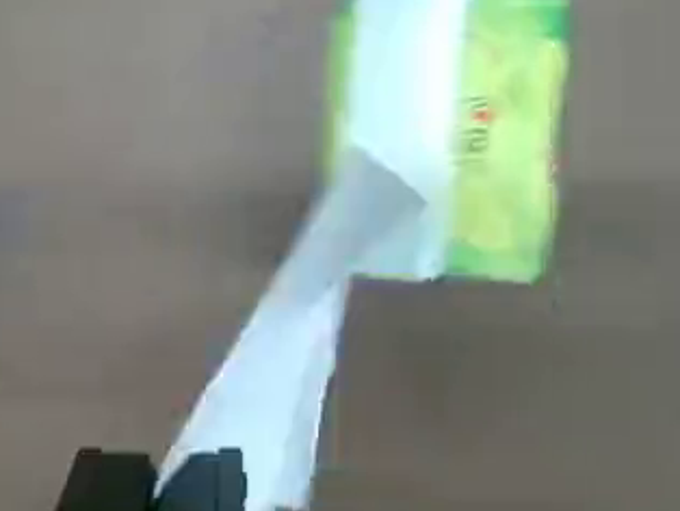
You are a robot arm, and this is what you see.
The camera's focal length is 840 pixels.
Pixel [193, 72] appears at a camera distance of 42.4 centimeters.
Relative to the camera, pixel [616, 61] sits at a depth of 42.6 centimeters.
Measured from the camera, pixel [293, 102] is 42.7 centimeters away.
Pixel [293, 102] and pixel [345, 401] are 16.0 centimeters apart.
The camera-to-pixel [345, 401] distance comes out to 45.3 centimeters.
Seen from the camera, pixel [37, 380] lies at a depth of 44.9 centimeters.
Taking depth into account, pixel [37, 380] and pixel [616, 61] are 34.2 centimeters apart.
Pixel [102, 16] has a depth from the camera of 41.8 centimeters.
